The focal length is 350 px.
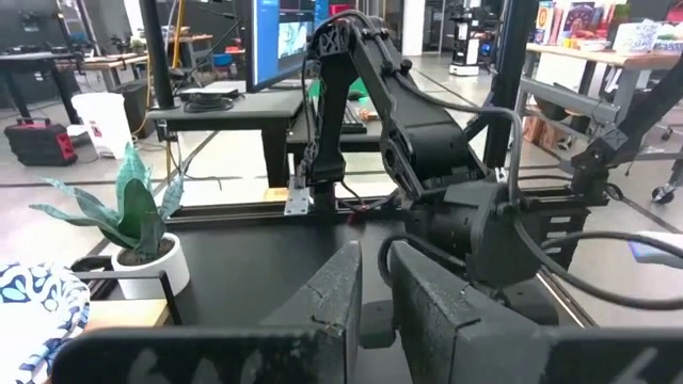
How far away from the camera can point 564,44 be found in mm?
2896

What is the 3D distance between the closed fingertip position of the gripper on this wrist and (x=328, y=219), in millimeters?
643

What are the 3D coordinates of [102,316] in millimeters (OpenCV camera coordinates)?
(-225, 112, 318)

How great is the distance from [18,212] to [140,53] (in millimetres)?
3106

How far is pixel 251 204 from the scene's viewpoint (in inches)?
31.41

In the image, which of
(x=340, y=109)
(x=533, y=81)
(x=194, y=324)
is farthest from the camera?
(x=533, y=81)

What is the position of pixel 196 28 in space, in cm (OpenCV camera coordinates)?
(-226.7, -257.1, 526.2)

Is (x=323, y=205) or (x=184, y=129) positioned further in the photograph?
(x=184, y=129)

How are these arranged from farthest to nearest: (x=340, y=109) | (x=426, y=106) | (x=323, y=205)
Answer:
(x=323, y=205) > (x=340, y=109) > (x=426, y=106)

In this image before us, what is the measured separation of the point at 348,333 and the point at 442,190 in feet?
0.828

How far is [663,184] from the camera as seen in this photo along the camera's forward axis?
288.7 cm

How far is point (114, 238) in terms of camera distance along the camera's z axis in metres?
0.487

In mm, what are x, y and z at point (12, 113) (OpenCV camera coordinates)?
(-4212, -1041, 4339)

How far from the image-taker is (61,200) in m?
2.786

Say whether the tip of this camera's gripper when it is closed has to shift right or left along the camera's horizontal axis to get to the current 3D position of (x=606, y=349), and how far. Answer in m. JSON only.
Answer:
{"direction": "right", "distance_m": 0.017}

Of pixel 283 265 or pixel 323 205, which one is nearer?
pixel 283 265

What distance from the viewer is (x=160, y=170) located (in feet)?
10.613

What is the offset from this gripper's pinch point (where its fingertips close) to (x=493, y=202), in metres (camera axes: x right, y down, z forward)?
(0.098, -0.014, 0.140)

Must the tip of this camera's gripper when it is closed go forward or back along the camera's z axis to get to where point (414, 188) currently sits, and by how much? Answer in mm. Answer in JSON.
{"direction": "forward", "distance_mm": 193}

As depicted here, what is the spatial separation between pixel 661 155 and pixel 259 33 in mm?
3106

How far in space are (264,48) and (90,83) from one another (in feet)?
15.809

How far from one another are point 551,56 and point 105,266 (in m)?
3.633

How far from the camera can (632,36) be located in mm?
2221

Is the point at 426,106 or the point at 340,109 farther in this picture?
the point at 340,109

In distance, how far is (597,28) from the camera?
2.945m

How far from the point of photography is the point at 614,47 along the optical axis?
2.414m

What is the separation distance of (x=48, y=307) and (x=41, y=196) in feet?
11.266
